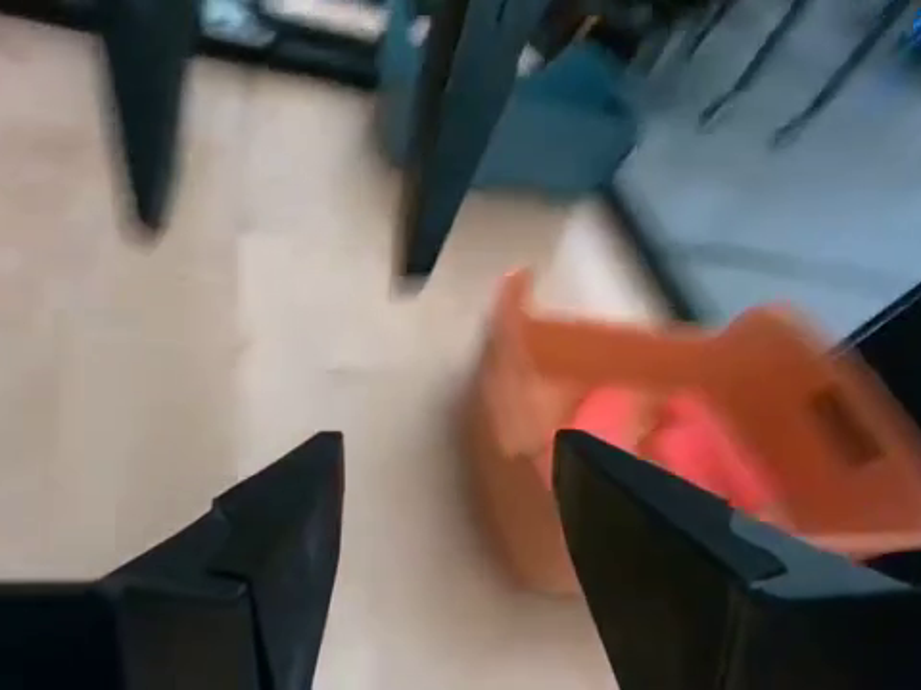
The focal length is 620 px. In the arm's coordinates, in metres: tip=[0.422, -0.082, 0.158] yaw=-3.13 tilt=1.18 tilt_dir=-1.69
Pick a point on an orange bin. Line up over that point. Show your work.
Orange bin: pixel (858, 476)
Spot straight below the gripper: below the picture
Offset right in the picture ≈ 0.260 m
Offset up in the picture ≈ 0.109 m
Picture right, in the arm's axes = (cos(yaw), sin(yaw)) = (cos(-3.13), sin(-3.13)) = (-1.000, -0.012)
Picture up, in the arm's axes = (-sin(yaw), cos(yaw)) = (0.012, -1.000)
Move = offset right · picture right + offset up · picture up = 0.260 · (-1.000, -0.012) + 0.109 · (0.012, -1.000) = (-0.259, -0.112) m
Target = tip + move = (0.422, -0.082) + (-0.259, -0.112) = (0.163, -0.194) m
Distance to move = √((-0.259)² + (-0.112)²) = 0.282 m
Lined up before moving (within 0.02 m)? 0.282 ≥ 0.02, so no
